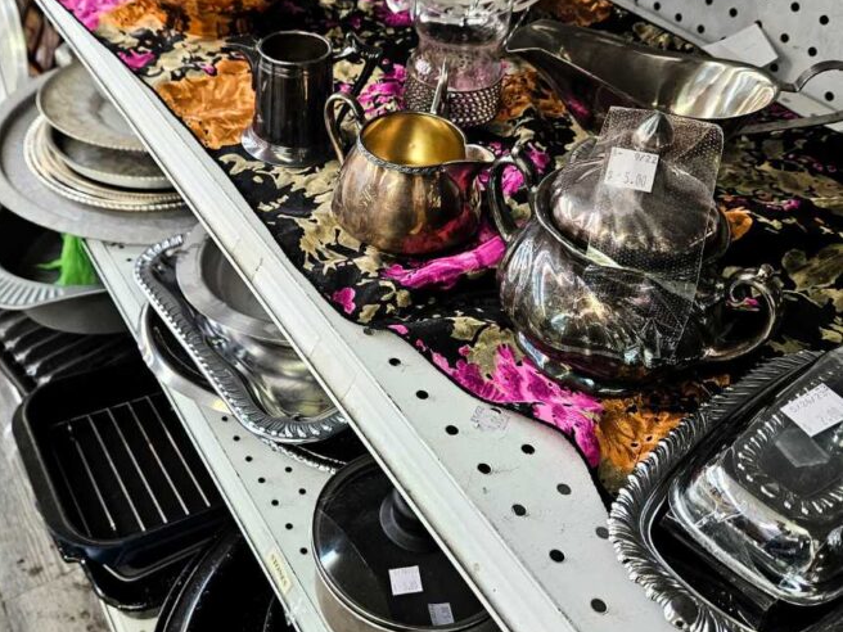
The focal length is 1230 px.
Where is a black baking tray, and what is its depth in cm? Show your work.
Pixel: (116, 470)
Edges: (48, 383), (186, 555)
Size in pixels = √((186 - 48)² + (555 - 383)²) = 221 px
Real size ≈ 29.2 cm
Distance from the camera = focal length · real size / size in pixels = 1230 · 29.2 / 221 = 162.5 cm
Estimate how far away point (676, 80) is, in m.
1.131
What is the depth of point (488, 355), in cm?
95.8
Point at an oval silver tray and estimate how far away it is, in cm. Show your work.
Pixel: (219, 364)
Edges: (134, 263), (300, 442)
Size in pixels = √((300 - 134)² + (442 - 263)²) = 244 px
Real size ≈ 25.2 cm
Distance from the camera = focal length · real size / size in pixels = 1230 · 25.2 / 244 = 127.0 cm
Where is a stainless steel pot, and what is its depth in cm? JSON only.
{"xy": [390, 578], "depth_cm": 112.8}
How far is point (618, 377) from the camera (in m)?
0.908
